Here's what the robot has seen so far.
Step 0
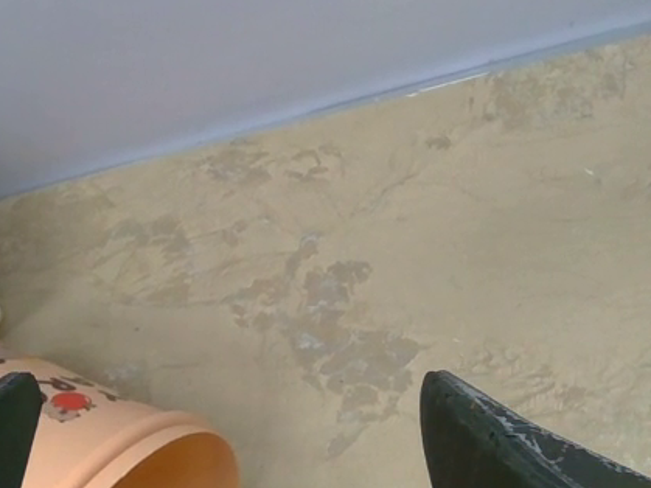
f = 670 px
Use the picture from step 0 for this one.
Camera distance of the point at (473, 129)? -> 26.2 in.
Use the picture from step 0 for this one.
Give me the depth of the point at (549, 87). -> 27.0 in.
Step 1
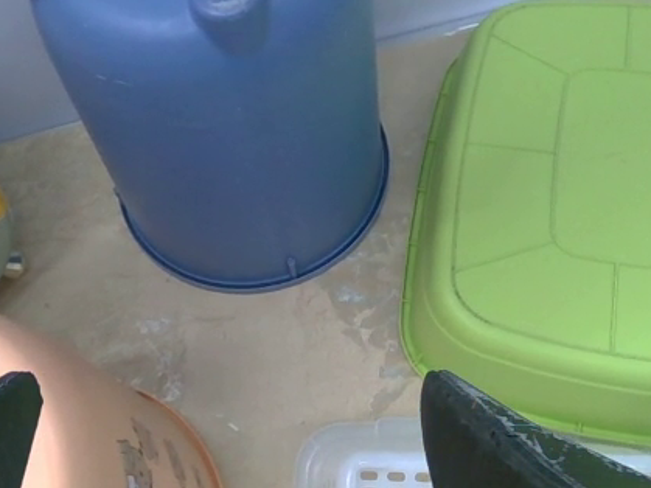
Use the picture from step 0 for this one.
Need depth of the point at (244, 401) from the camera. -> 21.2 in.
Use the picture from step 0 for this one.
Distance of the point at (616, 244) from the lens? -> 23.1 in.
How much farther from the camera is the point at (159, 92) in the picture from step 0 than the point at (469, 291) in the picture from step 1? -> 6.8 in.
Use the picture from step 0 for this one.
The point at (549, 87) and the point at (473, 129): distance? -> 3.6 in.
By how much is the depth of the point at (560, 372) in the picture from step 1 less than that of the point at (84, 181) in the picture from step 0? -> 8.5 in.
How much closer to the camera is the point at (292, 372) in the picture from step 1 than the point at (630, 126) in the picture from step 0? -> 5.1 in.
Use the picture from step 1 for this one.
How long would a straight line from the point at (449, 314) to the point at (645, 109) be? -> 8.7 in.
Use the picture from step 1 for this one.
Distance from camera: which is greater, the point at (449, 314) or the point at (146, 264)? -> The point at (146, 264).
